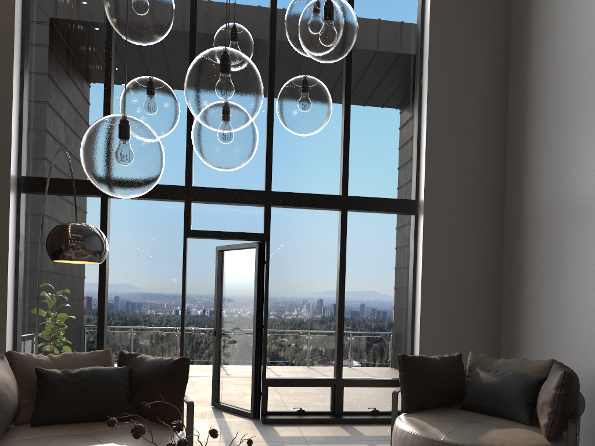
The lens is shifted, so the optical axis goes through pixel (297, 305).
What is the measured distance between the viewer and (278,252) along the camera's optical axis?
18.6 ft

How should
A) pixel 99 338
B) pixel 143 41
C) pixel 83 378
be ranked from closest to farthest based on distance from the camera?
pixel 143 41, pixel 83 378, pixel 99 338

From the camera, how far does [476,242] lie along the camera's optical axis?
225 inches

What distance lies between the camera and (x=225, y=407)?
19.7 ft

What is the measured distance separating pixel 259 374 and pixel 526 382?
9.05 feet

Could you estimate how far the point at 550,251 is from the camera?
4.92m

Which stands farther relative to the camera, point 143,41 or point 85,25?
point 85,25

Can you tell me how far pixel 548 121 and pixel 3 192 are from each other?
5.42 meters

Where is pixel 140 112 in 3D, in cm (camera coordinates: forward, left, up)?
(197, 61, 75)

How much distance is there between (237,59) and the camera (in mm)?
1453

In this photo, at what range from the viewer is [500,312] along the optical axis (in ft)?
18.9

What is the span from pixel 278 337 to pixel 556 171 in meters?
3.25

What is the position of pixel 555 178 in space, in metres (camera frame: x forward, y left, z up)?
(4.88, -2.47, 1.22)

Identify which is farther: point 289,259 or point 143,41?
point 289,259

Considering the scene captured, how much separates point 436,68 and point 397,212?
5.34ft

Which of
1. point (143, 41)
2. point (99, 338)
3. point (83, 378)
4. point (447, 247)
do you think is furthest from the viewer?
point (447, 247)

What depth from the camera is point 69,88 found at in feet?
17.6

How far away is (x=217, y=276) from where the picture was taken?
619 centimetres

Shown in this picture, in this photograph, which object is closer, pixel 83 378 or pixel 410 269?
pixel 83 378

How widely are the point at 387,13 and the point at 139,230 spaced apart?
375cm

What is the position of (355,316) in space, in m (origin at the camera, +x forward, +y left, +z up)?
(5.81, -0.66, -0.12)

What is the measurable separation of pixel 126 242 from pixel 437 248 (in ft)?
11.2

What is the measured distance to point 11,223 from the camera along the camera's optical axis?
508 centimetres
